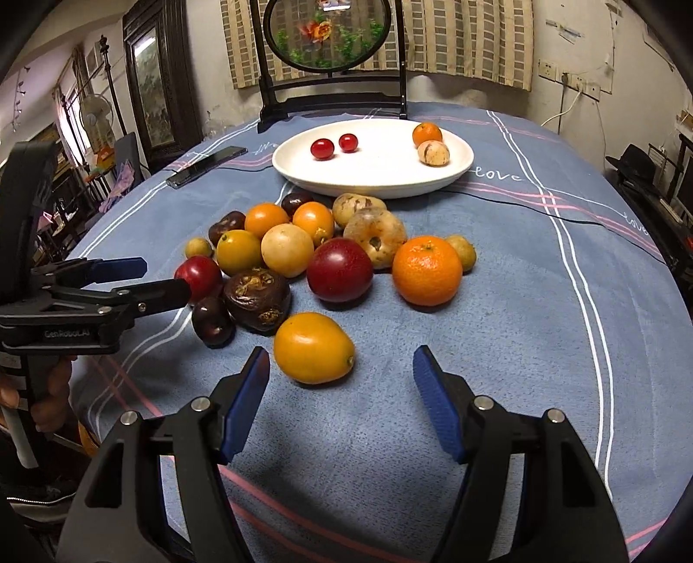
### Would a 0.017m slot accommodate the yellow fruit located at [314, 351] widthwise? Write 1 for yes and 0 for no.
0

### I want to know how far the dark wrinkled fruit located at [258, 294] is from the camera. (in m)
0.157m.

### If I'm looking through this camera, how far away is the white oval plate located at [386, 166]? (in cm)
31.0cm.

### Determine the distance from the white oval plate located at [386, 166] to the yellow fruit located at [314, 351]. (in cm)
26.7cm.

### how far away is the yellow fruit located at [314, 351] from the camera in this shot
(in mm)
122mm.

